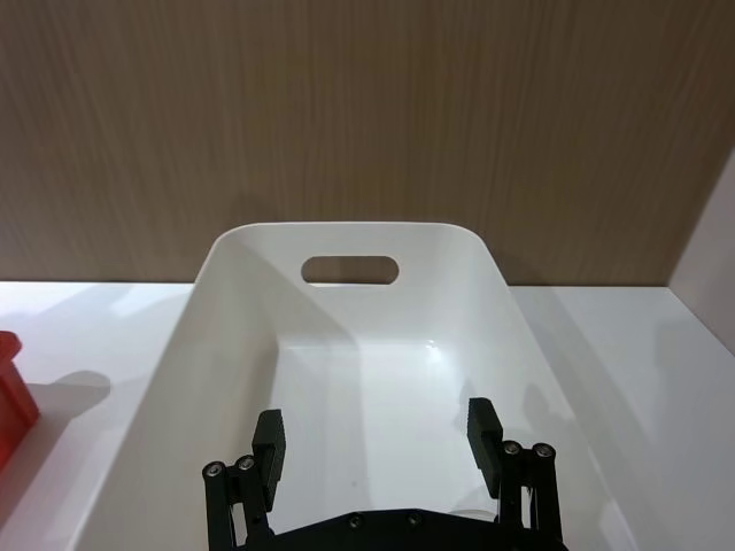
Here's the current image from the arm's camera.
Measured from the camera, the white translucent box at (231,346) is 13.3 inches away.
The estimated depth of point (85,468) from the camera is 12.0 inches.
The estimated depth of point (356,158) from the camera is 16.1 inches.
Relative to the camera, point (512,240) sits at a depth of 18.1 inches.
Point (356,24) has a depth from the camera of 13.7 inches.
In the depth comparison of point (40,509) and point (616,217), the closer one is point (40,509).
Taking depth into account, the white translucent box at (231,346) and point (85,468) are 4.9 inches apart.
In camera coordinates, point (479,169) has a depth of 16.3 inches.
